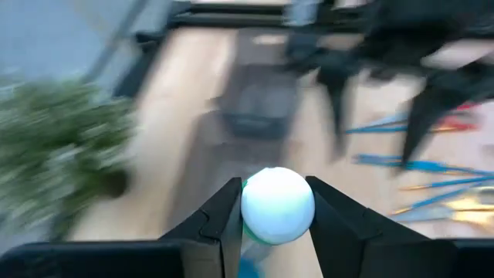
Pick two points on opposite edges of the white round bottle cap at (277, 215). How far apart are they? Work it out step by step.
Physical size ≈ 2.8 cm
Edges: (277, 167), (277, 244)
Apparent size = 244 - 167 = 77 px
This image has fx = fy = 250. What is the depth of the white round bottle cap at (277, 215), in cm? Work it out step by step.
Depth = focal length × physical size / apparent size = 250 × 2.8 / 77 = 9.1 cm
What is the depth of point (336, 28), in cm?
54.4
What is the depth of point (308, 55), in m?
0.21
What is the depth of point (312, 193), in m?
0.09
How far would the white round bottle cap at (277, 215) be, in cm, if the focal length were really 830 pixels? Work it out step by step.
Depth = focal length × physical size / apparent size = 830 × 2.8 / 77 = 30.2 cm
